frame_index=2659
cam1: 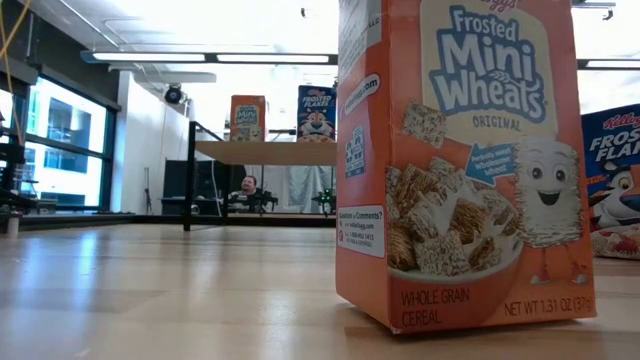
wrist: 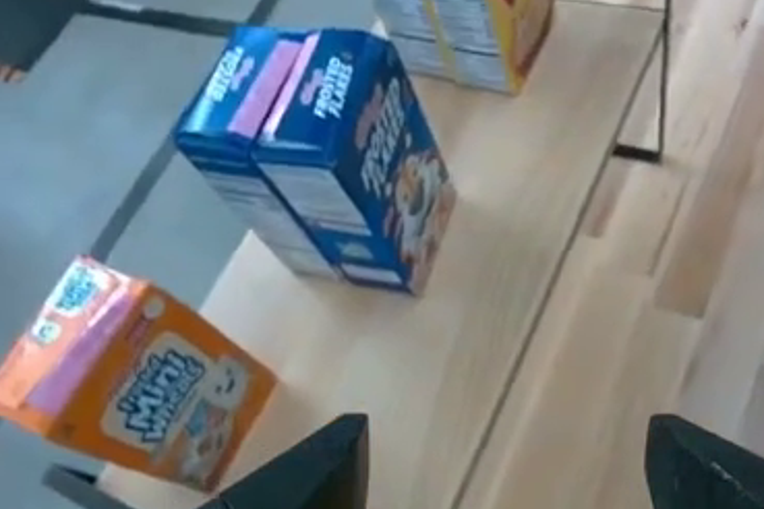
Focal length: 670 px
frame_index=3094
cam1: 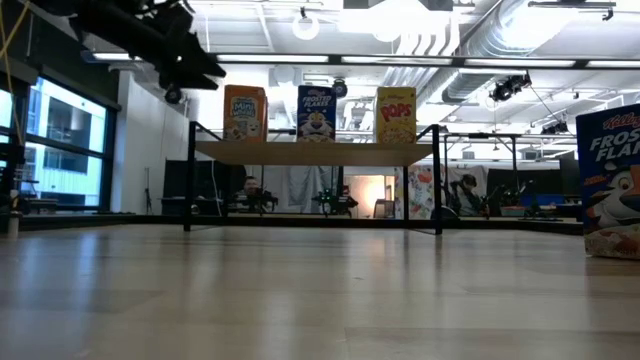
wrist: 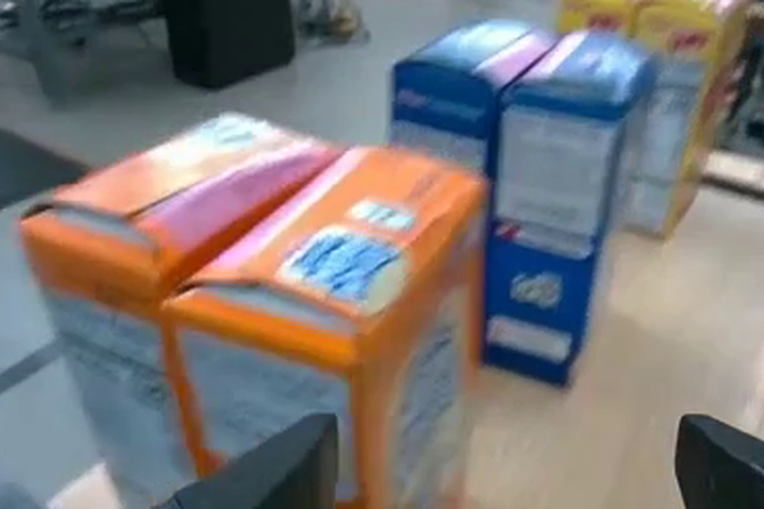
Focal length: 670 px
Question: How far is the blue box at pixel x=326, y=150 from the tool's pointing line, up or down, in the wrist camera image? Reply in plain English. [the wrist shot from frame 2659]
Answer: In tool coordinates, the vertical delta from the gripper's pointing axis to the blue box at pixel x=326, y=150 is 31 mm up.

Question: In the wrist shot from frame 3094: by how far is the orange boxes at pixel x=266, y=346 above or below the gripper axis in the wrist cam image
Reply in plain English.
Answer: From the hand camera's perspective, the orange boxes at pixel x=266, y=346 are offset from the gripper centerline by 9 mm up.

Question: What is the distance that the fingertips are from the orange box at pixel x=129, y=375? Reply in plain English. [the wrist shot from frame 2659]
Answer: Distance from the claw tips to the orange box at pixel x=129, y=375 is estimated at 218 mm.

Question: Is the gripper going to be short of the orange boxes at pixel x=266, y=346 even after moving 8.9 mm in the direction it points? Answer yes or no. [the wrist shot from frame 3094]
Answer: yes

